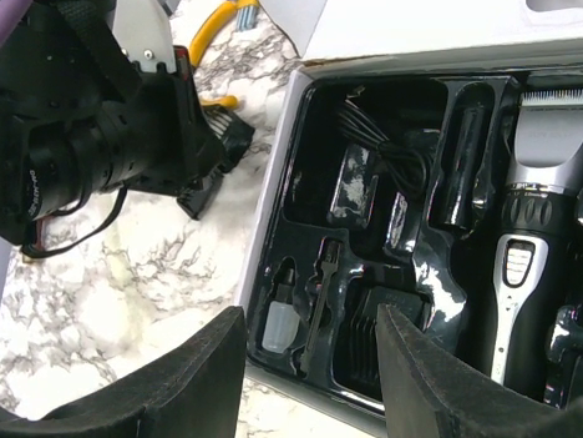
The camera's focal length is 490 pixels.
Query: Looking at this photo, what's the depth of the surface at (204, 232)?
(a) 3.7 inches (b) 18.0 inches (c) 6.3 inches (d) 10.6 inches
Result: b
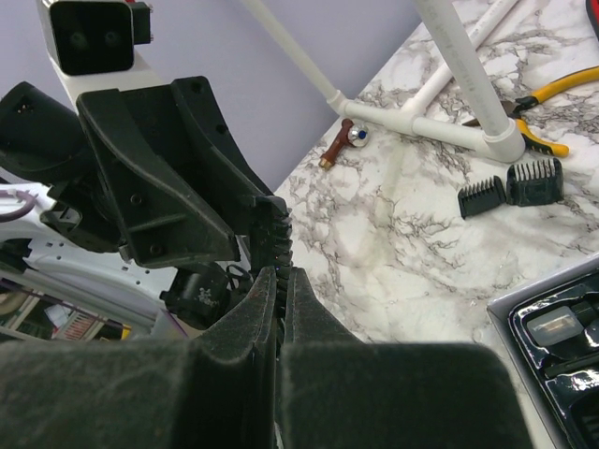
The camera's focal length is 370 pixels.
Query: Looking at this photo, what's the depth of the surface at (313, 391)?
(a) 1.2 inches (b) 0.6 inches
Result: a
